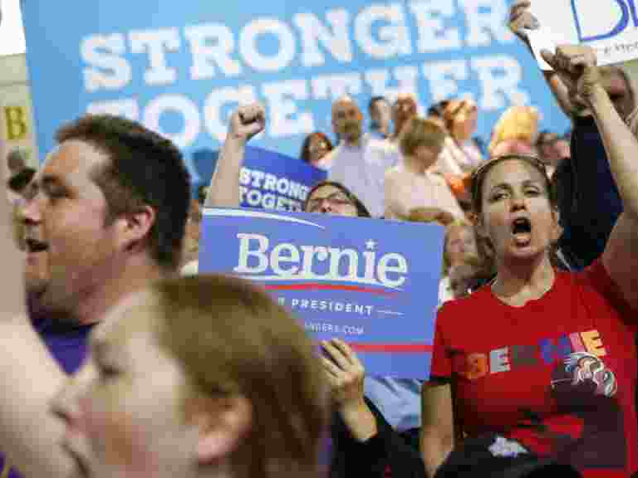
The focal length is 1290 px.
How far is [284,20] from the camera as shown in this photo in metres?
9.13

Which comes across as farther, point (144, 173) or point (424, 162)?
point (424, 162)

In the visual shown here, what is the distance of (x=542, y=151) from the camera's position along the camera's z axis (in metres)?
9.05

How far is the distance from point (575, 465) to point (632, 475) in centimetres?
16

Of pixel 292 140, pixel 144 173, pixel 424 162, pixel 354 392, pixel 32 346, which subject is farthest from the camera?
pixel 292 140

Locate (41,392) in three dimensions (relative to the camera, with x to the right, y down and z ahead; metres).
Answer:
(-0.31, 0.17, 1.42)

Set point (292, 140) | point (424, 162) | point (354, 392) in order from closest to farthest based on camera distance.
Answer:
point (354, 392), point (424, 162), point (292, 140)

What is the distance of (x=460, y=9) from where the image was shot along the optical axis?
31.3ft

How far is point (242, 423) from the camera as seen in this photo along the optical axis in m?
1.31

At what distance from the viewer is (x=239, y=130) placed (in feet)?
13.8

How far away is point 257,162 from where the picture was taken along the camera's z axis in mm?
4847

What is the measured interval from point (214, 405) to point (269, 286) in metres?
2.06

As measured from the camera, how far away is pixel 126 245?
232 cm

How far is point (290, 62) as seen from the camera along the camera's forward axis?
29.3 feet

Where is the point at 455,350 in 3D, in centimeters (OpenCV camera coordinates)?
(35, 29, 335)

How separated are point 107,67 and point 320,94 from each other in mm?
1487

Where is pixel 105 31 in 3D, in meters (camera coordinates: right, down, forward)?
(-1.44, -1.39, 8.64)

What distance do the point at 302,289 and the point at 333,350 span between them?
0.67ft

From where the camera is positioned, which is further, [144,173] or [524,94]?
[524,94]

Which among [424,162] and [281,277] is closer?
[281,277]

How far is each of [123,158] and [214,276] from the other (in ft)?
3.15

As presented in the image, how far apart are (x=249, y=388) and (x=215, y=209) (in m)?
2.06

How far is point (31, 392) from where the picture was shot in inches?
55.5
